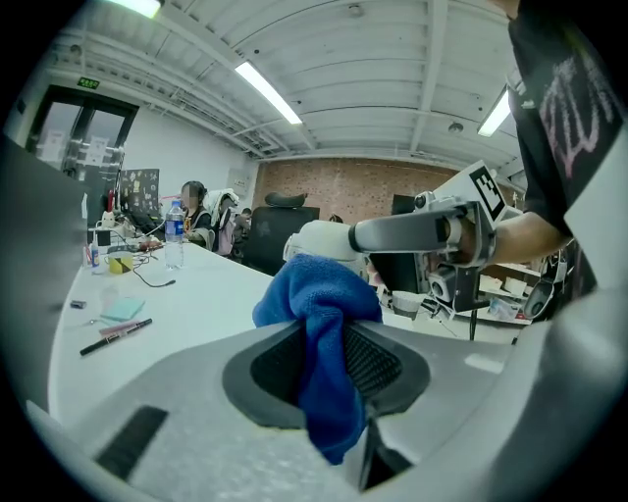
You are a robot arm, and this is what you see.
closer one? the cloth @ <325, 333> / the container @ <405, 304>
the cloth
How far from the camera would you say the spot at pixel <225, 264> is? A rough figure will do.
~2ft
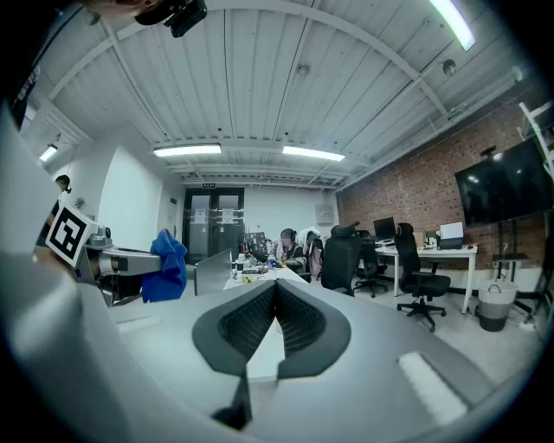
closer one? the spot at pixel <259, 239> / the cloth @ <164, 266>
the cloth @ <164, 266>
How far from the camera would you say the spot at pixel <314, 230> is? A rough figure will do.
~6ft
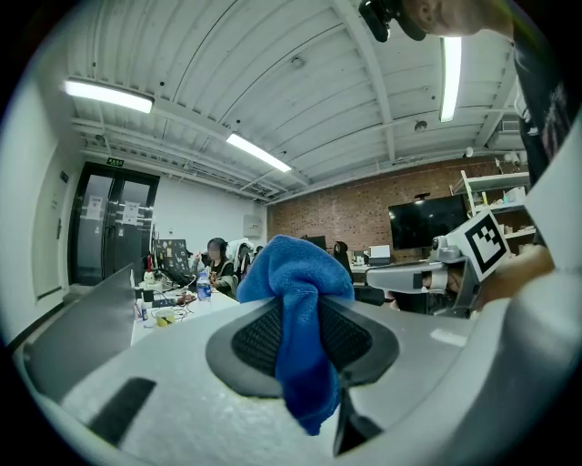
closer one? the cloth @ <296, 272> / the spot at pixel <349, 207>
the cloth @ <296, 272>
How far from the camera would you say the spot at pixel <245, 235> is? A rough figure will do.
~12ft
